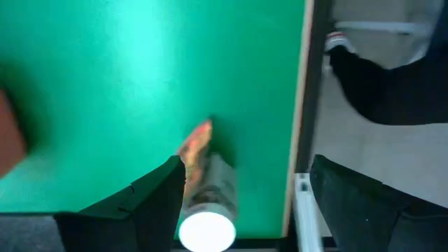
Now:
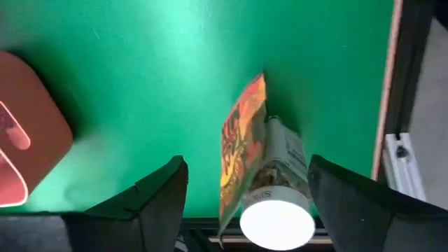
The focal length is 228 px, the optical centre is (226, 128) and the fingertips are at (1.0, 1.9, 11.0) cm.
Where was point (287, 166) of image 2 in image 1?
[220, 190]
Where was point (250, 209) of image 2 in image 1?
[190, 219]
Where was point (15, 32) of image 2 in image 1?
out of view
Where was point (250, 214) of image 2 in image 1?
[189, 223]
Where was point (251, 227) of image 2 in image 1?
[188, 234]
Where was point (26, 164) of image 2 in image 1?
out of view
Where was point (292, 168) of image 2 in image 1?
[223, 192]
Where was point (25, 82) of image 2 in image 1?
out of view
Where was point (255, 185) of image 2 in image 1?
[193, 202]
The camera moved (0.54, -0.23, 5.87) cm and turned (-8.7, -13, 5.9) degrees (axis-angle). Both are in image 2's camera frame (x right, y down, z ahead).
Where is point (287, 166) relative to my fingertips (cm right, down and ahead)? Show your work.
Same point in image 1: (220, 190)
Lens distortion: small
Without the rotation = (220, 190) rotated by (8.7, 13, -5.9) degrees = (276, 153)
Parallax in y = 153 - 166 = -13 px
Pixels from centre = 153 - 128 = 25 px
Depth = (focal length × move down - pixels from centre × move ahead) / parallax = (228 × (-0.23) - 25 × 5.87) / (-13) = (-52.44 - 146.75) / (-13) = -199.19 / (-13) = 15.3 cm
Right of the camera = (x - centre x) × depth / focal length = (287 - 226) × 15.3 / 228 = 4.1 cm
Down from the camera = (y - centre y) × depth / focal length = (166 - 128) × 15.3 / 228 = 2.5 cm
Offset = (right, down, depth) - fingertips = (4.1, 2.5, 15.3) - (1.0, 1.9, 11.0) = (3.1, 0.6, 4.3) cm
If I closed now, would that point be between the fingertips? no
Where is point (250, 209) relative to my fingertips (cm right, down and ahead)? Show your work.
Same point in image 1: (190, 219)
Lens distortion: small
Without the rotation = (190, 219) rotated by (8.7, 13, -5.9) degrees = (250, 181)
Parallax in y = 181 - 209 = -28 px
Pixels from centre = 181 - 128 = 53 px
Depth = (focal length × move down - pixels from centre × move ahead) / parallax = (228 × (-0.23) - 53 × 5.87) / (-28) = (-52.44 - 311.11) / (-28) = -363.55 / (-28) = 13.0 cm
Right of the camera = (x - centre x) × depth / focal length = (250 - 226) × 13.0 / 228 = 1.4 cm
Down from the camera = (y - centre y) × depth / focal length = (209 - 128) × 13.0 / 228 = 4.6 cm
Offset = (right, down, depth) - fingertips = (1.4, 4.6, 13.0) - (1.0, 1.9, 11.0) = (0.4, 2.7, 2.0) cm
If I closed now, would that point be between the fingertips? no
